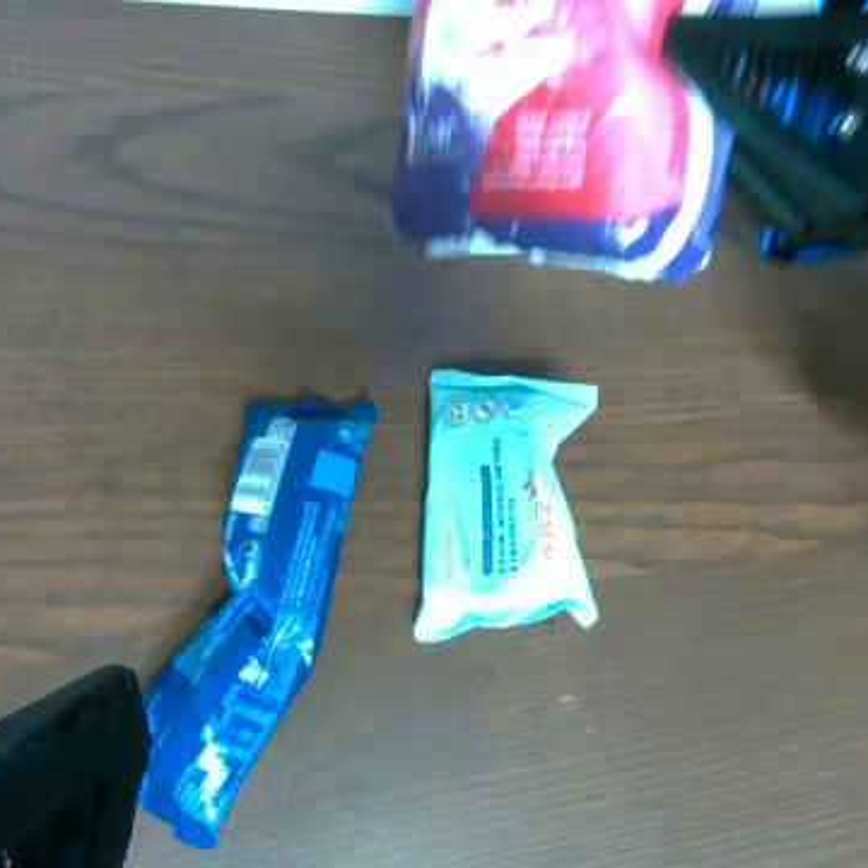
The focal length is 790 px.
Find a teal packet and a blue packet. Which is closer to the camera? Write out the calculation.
Teal packet: pixel (505, 577), depth ≈ 34.2 cm
Blue packet: pixel (223, 695), depth ≈ 30.5 cm
Compare the depths: 30.5 < 34.2
Closer: blue packet
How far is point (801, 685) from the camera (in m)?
0.40
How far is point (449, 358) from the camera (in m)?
0.41
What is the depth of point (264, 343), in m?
0.39
